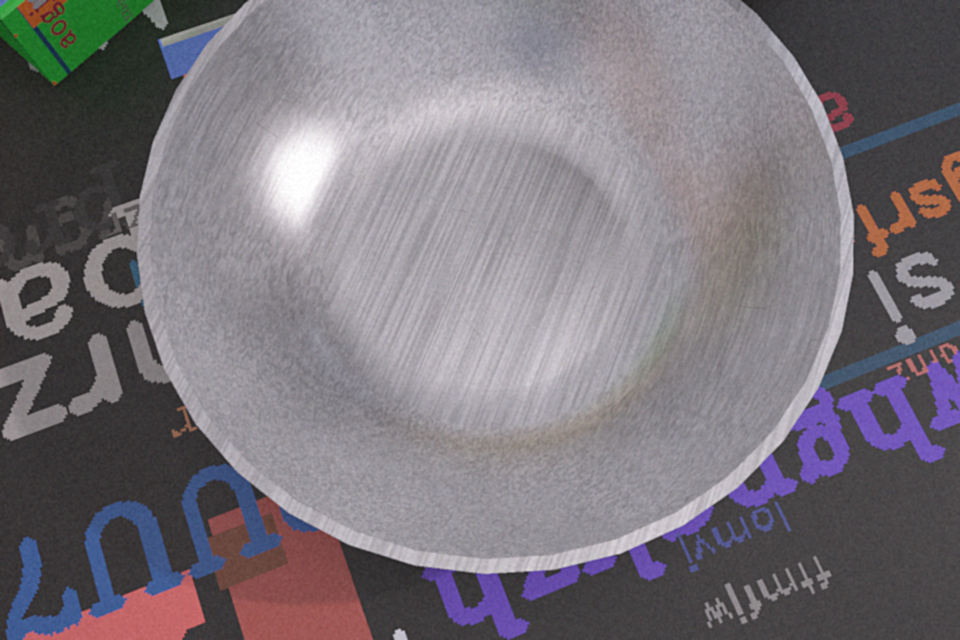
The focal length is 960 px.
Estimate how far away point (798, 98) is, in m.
0.242
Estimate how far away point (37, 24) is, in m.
0.267
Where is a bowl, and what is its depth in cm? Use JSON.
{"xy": [495, 266], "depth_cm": 26.7}
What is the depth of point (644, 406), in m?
0.247
